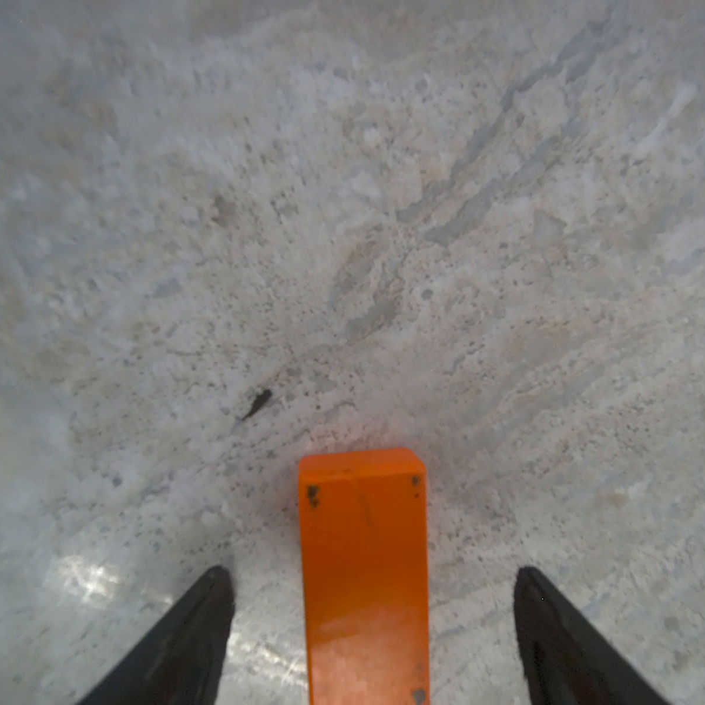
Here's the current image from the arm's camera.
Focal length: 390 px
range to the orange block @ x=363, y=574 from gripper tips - 0.9 centimetres
